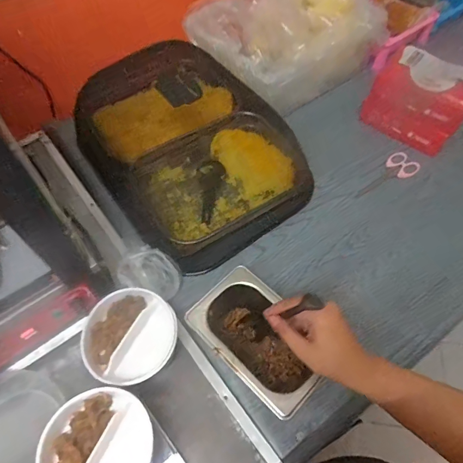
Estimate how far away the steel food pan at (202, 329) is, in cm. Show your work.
Opposite edges: (209, 290), (311, 394)
Actual span ≈ 20.1 cm
Apparent span = √((311 − 209)² + (394 − 290)²) = 146 px
Focal length ≈ 370 px
Depth = focal length × actual span / apparent span = 370 × 20.1 / 146 = 50.9 cm
